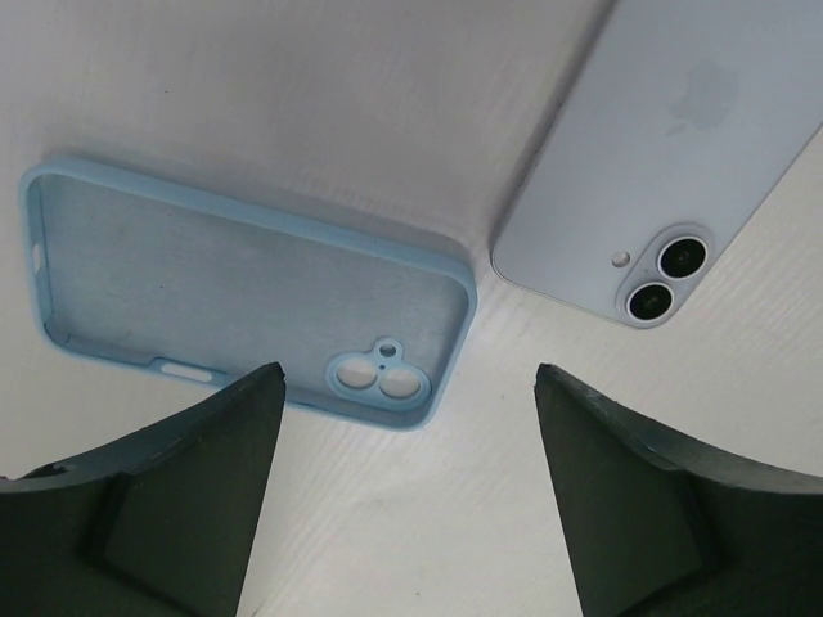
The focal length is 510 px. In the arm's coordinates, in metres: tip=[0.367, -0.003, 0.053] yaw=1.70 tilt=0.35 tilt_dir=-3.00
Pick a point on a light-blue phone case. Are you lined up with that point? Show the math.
Light-blue phone case: at (163, 277)
Where the gripper would land: (411, 306)
Error right in the image ≈ -0.090 m
Error up in the image ≈ 0.010 m
Image right, in the arm's axes = (cos(yaw), sin(yaw)) = (cos(1.70), sin(1.70)) = (-0.129, 0.992)
Image up, in the arm's axes = (-sin(yaw), cos(yaw)) = (-0.992, -0.129)
Move = error right × image right + error up × image up = -0.090 × (-0.129, 0.992) + 0.010 × (-0.992, -0.129) = (0.002, -0.091) m
Goal = tip + move = (0.367, -0.003) + (0.002, -0.091) = (0.369, -0.094) m
Distance to move = √(0.002² + (-0.091)²) = 0.091 m
Lined up (within 0.02 m)? 0.091 ≥ 0.02, so no
